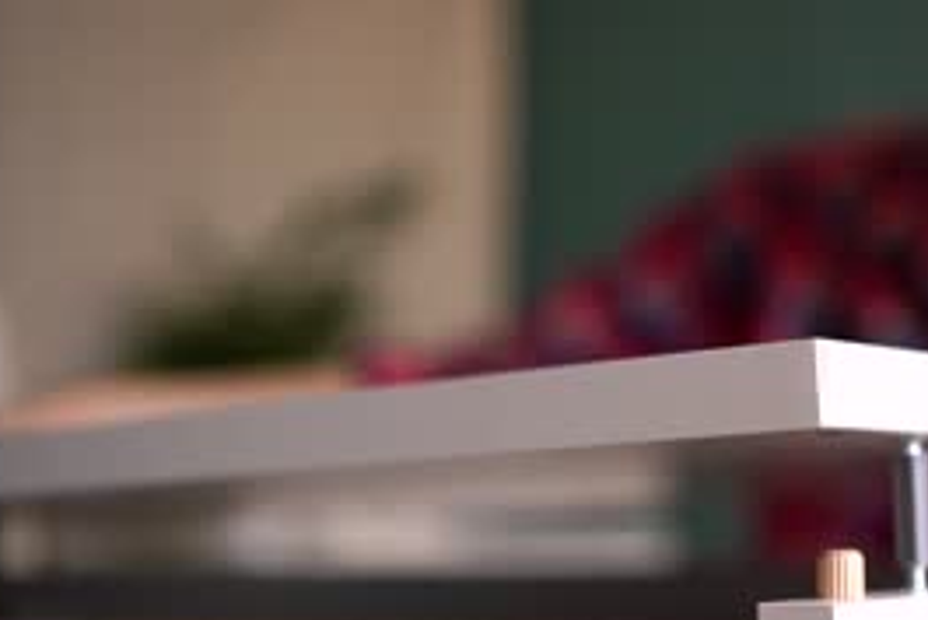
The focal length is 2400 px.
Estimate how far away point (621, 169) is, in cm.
230.6
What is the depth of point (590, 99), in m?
2.346
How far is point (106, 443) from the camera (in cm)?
68.7
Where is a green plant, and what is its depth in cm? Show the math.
Pixel: (271, 285)
Edge pixels: (124, 362), (418, 197)
Size in the image = sqrt((418 - 124)**2 + (362 - 197)**2) = 337 px
Real size ~ 29.7 cm
Depth = focal length * real size / size in the image = 2400 * 29.7 / 337 = 211.5 cm
